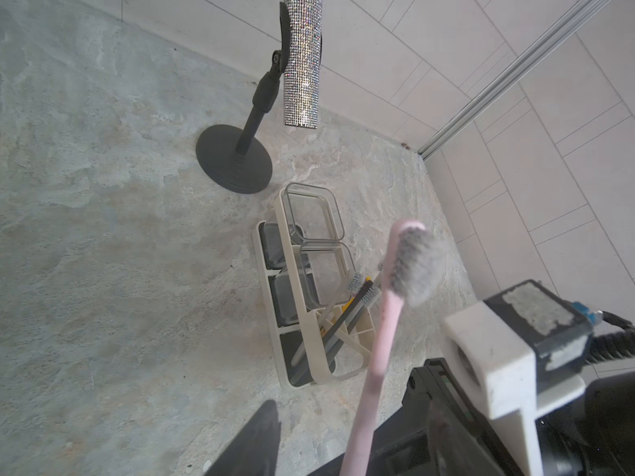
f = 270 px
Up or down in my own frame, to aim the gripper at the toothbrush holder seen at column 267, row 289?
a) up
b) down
b)
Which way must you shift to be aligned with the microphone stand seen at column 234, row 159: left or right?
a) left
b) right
a)
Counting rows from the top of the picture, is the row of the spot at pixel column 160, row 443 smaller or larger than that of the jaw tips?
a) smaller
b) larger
b)
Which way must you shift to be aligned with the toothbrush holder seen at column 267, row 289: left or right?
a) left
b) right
a)
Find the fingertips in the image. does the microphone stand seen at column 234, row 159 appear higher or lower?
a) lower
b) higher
b)
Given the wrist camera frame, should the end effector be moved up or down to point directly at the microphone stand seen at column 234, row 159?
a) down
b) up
b)
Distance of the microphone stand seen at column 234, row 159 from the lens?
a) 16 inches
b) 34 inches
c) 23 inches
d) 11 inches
a)
